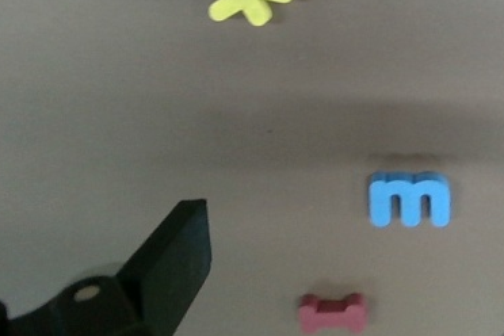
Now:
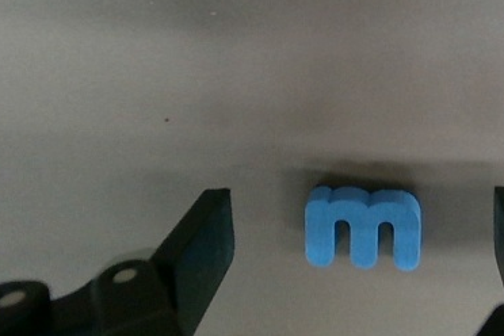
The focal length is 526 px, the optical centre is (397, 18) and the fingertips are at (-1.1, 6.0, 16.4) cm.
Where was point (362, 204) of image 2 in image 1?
[408, 182]
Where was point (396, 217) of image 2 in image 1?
[432, 190]
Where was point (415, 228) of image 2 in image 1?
[446, 197]
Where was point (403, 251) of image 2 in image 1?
[438, 213]
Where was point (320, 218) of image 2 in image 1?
[380, 194]
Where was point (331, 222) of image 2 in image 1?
[387, 196]
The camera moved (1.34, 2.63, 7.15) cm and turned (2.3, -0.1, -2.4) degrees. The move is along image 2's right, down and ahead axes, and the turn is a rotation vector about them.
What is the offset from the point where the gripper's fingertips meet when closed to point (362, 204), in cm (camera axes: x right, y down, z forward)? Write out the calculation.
Match in image 1: (408, 182)
Lens distortion: small
With the camera's turn undone = (408, 182) rotated by (-2.3, 0.1, 2.4) degrees = (402, 206)
Shift in x = 402 - 362 = 40 px
Pixels from centre = 402 - 397 = 5 px
Depth = (focal length * move right - pixels from centre * move ahead) / shift = (526 * 1.34 - 5 * 7.15) / 40 = (704.84 - 35.75) / 40 = 669.09 / 40 = 16.7 cm
Right of the camera = (x - centre x) * depth / focal length = (362 - 397) * 16.7 / 526 = -1.1 cm
Down from the camera = (y - centre y) * depth / focal length = (204 - 18) * 16.7 / 526 = 5.9 cm
Offset = (right, down, depth) - fingertips = (-1.1, 5.9, 16.7) - (-1.1, 6.0, 16.4) = (0.0, -0.1, 0.3) cm
Would closing now pinch that exact spot? yes
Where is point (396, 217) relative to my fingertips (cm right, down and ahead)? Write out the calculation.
Match in image 1: (432, 190)
Lens distortion: small
With the camera's turn undone = (432, 190) rotated by (-2.3, 0.1, 2.4) degrees = (426, 215)
Shift in x = 426 - 396 = 30 px
Pixels from centre = 426 - 397 = 29 px
Depth = (focal length * move right - pixels from centre * move ahead) / shift = (526 * 1.34 - 29 * 7.15) / 30 = (704.84 - 207.35) / 30 = 497.49 / 30 = 16.6 cm
Right of the camera = (x - centre x) * depth / focal length = (396 - 397) * 16.6 / 526 = 0.0 cm
Down from the camera = (y - centre y) * depth / focal length = (217 - 18) * 16.6 / 526 = 6.3 cm
Offset = (right, down, depth) - fingertips = (0.0, 6.3, 16.6) - (-1.1, 6.0, 16.4) = (1.1, 0.3, 0.2) cm
Would closing now pinch that exact spot? yes
